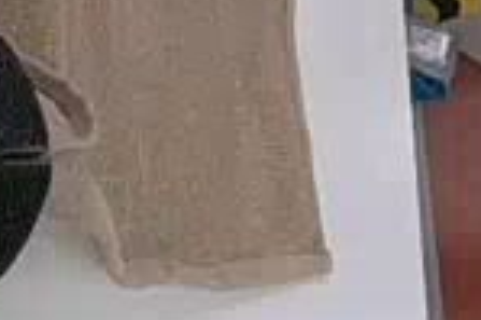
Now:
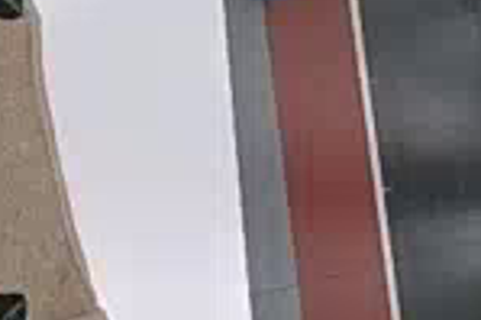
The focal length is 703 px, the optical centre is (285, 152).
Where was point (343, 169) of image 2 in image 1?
out of view
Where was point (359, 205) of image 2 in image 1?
out of view
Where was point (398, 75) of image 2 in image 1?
out of view
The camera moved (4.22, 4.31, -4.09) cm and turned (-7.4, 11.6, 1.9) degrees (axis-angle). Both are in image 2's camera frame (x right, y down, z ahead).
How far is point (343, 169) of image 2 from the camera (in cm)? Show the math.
Same point in image 1: out of view, so can't triangulate
Depth by eye ≈ 289.2 cm
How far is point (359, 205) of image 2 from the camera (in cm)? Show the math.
Same point in image 1: out of view, so can't triangulate
Depth by eye ≈ 297.4 cm
